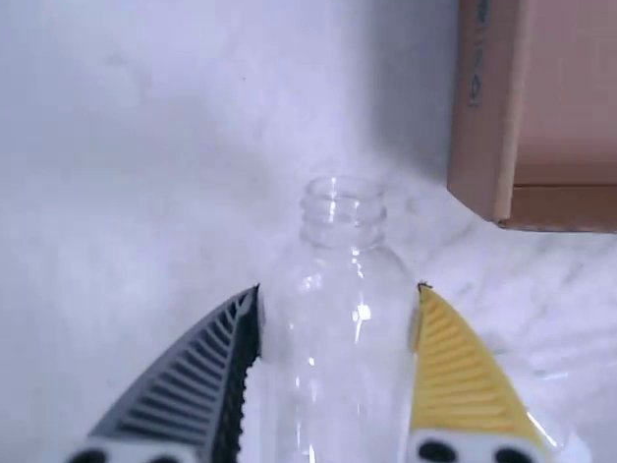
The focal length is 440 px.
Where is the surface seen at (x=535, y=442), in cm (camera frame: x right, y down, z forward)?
(3.9, 3.7, 7.7)

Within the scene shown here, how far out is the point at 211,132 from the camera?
17.1 centimetres

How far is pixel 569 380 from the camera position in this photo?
20.0cm

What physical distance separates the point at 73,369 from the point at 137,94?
0.125 meters

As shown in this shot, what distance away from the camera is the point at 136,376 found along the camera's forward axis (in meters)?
0.201

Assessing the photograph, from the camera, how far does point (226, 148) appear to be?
0.565 ft

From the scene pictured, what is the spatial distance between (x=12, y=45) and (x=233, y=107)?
0.274ft

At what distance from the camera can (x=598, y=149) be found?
0.558 ft

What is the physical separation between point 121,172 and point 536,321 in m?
0.184

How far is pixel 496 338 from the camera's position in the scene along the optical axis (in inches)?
7.64

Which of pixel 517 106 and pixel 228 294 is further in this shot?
pixel 228 294

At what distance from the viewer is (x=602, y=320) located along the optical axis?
19.1 cm

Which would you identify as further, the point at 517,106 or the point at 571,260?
the point at 571,260

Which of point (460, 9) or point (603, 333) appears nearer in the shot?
point (460, 9)

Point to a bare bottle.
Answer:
(341, 220)

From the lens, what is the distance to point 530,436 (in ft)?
0.257

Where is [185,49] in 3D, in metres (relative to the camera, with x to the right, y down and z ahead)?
(-0.045, -0.066, 0.163)
